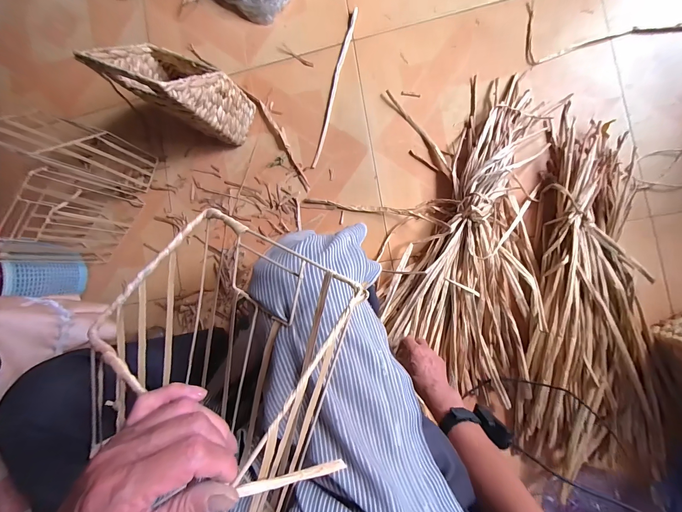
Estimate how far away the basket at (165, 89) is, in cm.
70.2
